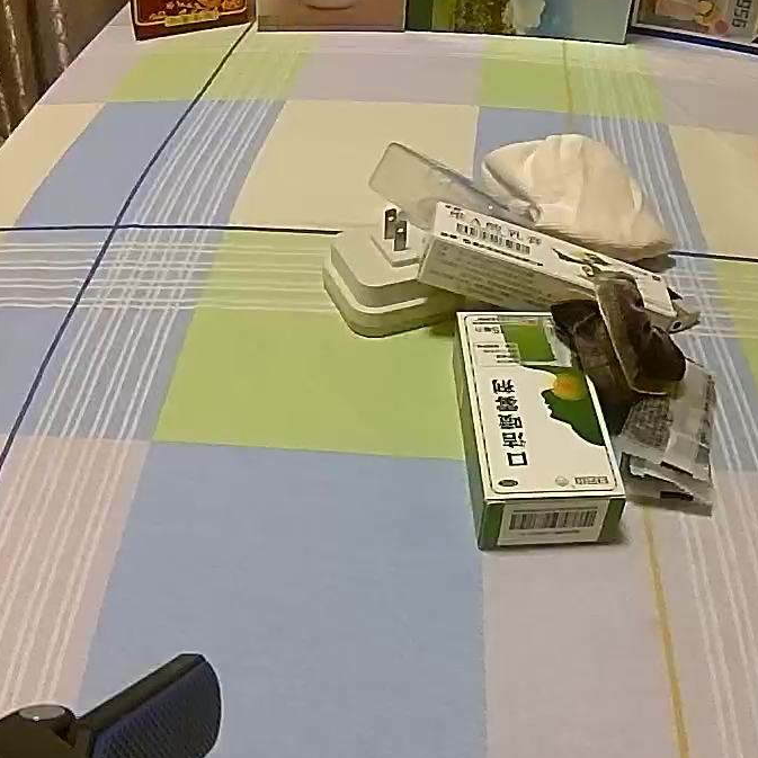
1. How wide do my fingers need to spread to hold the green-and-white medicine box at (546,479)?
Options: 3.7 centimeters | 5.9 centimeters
5.9 centimeters
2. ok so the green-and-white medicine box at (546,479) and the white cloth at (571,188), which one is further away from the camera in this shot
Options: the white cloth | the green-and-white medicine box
the white cloth
